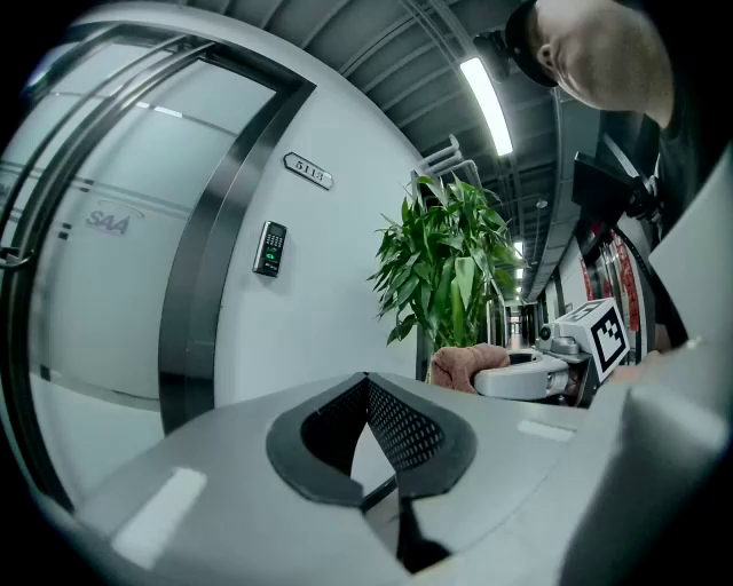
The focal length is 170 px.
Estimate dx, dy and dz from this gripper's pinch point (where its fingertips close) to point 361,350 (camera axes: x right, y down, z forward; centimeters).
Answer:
(-3.6, 22.9, 67.6)

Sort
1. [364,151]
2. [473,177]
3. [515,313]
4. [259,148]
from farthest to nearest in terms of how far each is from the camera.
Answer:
1. [515,313]
2. [473,177]
3. [364,151]
4. [259,148]

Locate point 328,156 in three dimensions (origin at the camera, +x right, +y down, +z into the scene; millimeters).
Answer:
(-213, -733, 787)

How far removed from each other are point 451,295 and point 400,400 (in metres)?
0.461

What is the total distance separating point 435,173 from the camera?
1931 mm

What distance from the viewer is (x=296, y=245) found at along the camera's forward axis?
0.624 m

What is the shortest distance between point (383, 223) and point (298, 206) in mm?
560

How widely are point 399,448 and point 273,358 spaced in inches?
22.37

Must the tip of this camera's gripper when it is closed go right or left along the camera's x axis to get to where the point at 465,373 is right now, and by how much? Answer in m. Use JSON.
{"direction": "right", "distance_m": 0.088}

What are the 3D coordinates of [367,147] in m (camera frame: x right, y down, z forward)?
(-0.002, -1.069, 1.063)

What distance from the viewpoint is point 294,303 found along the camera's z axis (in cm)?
59.4

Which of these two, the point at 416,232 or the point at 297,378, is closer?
the point at 297,378

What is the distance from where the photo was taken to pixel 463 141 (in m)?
1.715

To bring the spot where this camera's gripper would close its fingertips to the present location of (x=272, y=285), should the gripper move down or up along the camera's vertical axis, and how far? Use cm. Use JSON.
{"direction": "up", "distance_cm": 7.2}

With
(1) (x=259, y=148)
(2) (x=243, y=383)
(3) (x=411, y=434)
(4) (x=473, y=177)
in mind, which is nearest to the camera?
(3) (x=411, y=434)

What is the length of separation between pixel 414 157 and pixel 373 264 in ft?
5.734

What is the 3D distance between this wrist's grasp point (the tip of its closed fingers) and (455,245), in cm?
45.4

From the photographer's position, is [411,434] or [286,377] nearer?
[411,434]

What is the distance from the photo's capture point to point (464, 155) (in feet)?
5.886

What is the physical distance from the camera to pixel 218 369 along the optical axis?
384 mm

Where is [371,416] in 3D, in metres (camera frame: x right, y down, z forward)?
(0.003, 0.078, 0.094)

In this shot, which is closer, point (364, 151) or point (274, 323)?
point (274, 323)

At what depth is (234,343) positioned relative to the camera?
43.3 cm

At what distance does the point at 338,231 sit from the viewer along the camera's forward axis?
0.782 meters

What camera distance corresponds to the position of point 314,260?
26.53 inches

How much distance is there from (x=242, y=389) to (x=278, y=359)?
0.152 meters

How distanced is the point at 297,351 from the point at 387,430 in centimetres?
57.7
